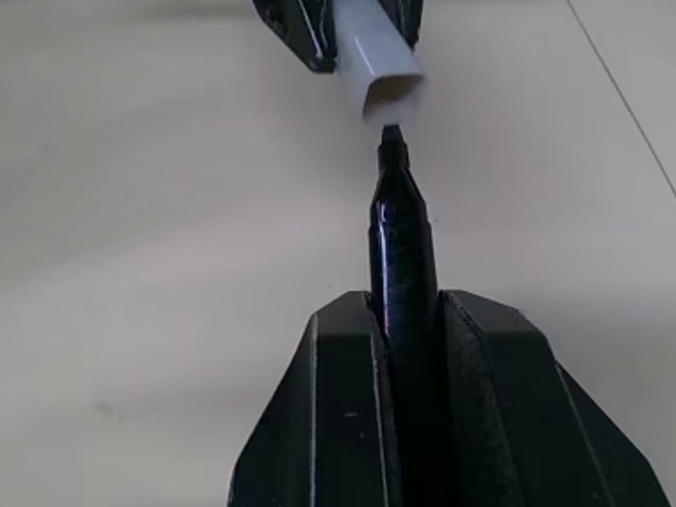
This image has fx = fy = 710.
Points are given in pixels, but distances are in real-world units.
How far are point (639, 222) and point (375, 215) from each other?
180 millimetres
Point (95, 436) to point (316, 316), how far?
97 millimetres
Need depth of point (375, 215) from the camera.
99 millimetres
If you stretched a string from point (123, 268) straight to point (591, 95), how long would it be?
197 millimetres
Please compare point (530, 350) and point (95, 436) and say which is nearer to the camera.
Point (530, 350)
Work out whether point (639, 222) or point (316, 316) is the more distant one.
Point (639, 222)
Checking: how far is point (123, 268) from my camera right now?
190 millimetres
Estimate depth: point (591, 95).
286 millimetres
